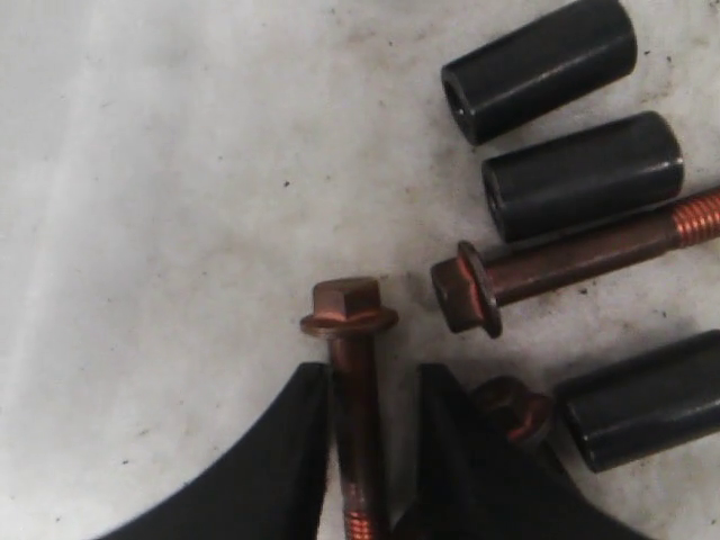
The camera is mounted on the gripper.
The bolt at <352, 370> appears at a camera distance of 0.11 m.
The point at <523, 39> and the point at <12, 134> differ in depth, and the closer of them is the point at <523, 39>.
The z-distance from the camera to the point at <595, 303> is 0.12 m.
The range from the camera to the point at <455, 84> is 0.11 m.
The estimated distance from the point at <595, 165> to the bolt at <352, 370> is 0.06 m.
